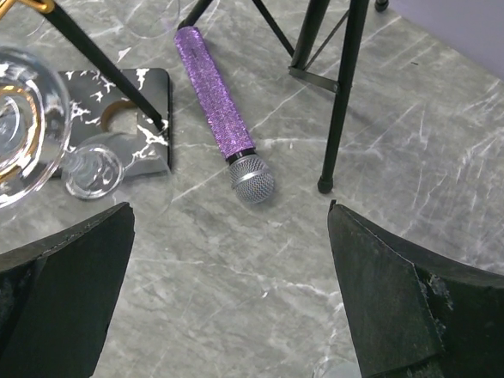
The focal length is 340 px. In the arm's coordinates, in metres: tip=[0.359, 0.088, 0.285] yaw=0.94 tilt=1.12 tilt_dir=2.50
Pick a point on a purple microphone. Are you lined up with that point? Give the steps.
Purple microphone: at (252, 179)
Spot straight below the gripper: (235, 238)
Offset right in the image ≈ 0.018 m
Offset up in the image ≈ 0.063 m
Image right, in the arm's axes = (cos(yaw), sin(yaw)) = (cos(0.94), sin(0.94)) = (0.590, 0.808)
Image up, in the arm's axes = (-sin(yaw), cos(yaw)) = (-0.808, 0.590)
Move = offset right · image right + offset up · image up = 0.018 · (0.590, 0.808) + 0.063 · (-0.808, 0.590) = (-0.040, 0.052) m
Target = tip + move = (0.359, 0.088) + (-0.040, 0.052) = (0.319, 0.140) m
Distance to move = √((-0.040)² + 0.052²) = 0.066 m
Lined up (within 0.02 m)? 0.066 ≥ 0.02, so no
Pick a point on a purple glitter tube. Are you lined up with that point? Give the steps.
Purple glitter tube: at (229, 129)
Spot straight below the gripper: (235, 238)
Offset right in the image ≈ -0.008 m
Offset up in the image ≈ 0.126 m
Image right, in the arm's axes = (cos(yaw), sin(yaw)) = (cos(0.94), sin(0.94)) = (0.590, 0.808)
Image up, in the arm's axes = (-sin(yaw), cos(yaw)) = (-0.808, 0.590)
Move = offset right · image right + offset up · image up = -0.008 · (0.590, 0.808) + 0.126 · (-0.808, 0.590) = (-0.107, 0.068) m
Target = tip + move = (0.359, 0.088) + (-0.107, 0.068) = (0.252, 0.156) m
Distance to move = √((-0.107)² + 0.068²) = 0.127 m
Lined up (within 0.02 m)? 0.127 ≥ 0.02, so no
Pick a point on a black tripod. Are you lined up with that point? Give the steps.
Black tripod: at (306, 36)
Spot straight below the gripper: (235, 238)
Offset right in the image ≈ 0.076 m
Offset up in the image ≈ 0.210 m
Image right, in the arm's axes = (cos(yaw), sin(yaw)) = (cos(0.94), sin(0.94)) = (0.590, 0.808)
Image up, in the arm's axes = (-sin(yaw), cos(yaw)) = (-0.808, 0.590)
Move = offset right · image right + offset up · image up = 0.076 · (0.590, 0.808) + 0.210 · (-0.808, 0.590) = (-0.125, 0.185) m
Target = tip + move = (0.359, 0.088) + (-0.125, 0.185) = (0.234, 0.273) m
Distance to move = √((-0.125)² + 0.185²) = 0.223 m
Lined up (within 0.02 m)? 0.223 ≥ 0.02, so no
